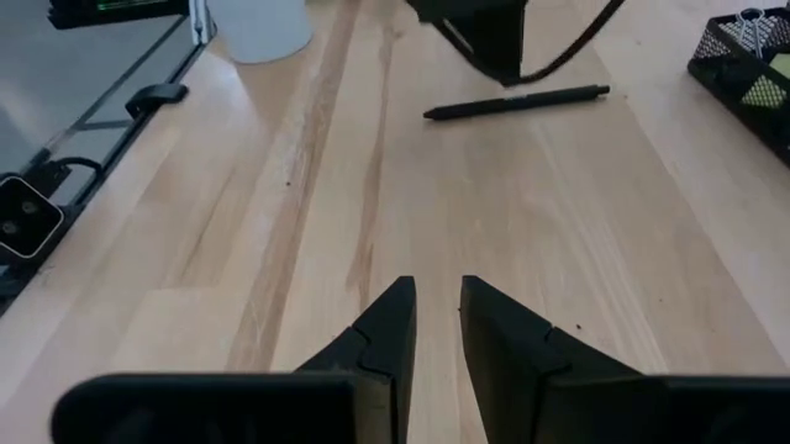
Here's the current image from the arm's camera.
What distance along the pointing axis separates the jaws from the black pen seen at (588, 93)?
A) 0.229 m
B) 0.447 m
A
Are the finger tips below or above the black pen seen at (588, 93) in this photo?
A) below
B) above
A
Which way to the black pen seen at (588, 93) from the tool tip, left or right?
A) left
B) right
B
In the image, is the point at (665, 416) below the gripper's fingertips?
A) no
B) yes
B
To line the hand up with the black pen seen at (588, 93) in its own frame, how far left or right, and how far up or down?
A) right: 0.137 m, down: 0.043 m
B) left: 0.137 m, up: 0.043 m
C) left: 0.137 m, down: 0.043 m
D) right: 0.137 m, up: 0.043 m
D
